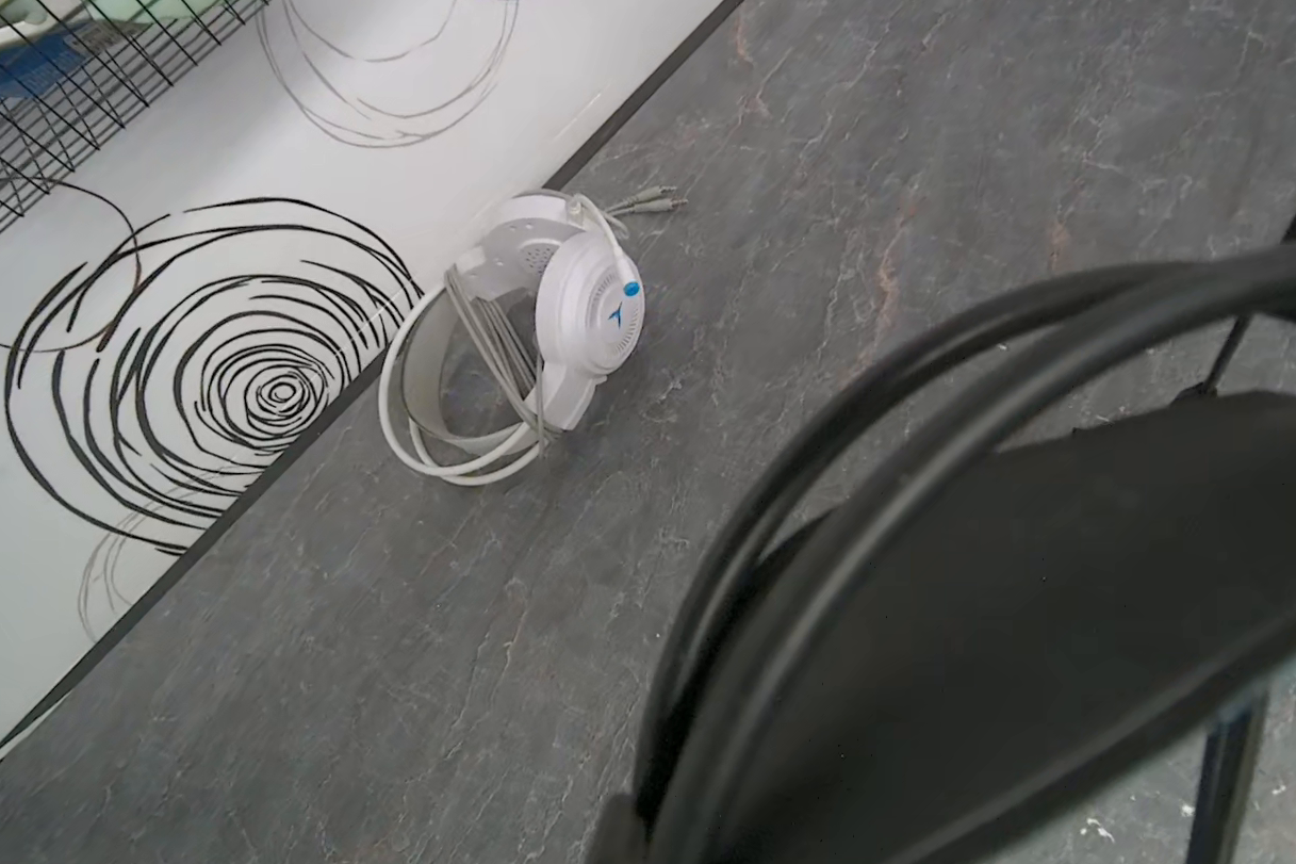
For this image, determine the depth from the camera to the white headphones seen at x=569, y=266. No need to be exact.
Around 47 cm
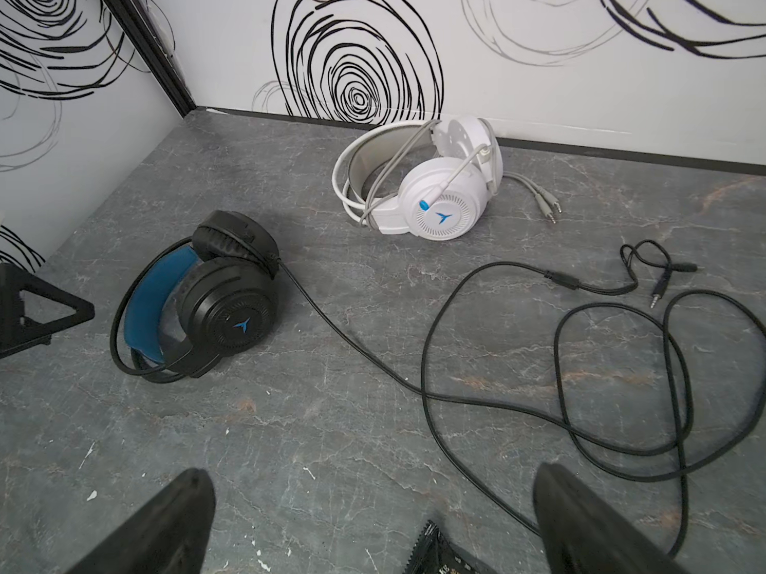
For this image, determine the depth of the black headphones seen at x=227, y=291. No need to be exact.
Around 34 cm
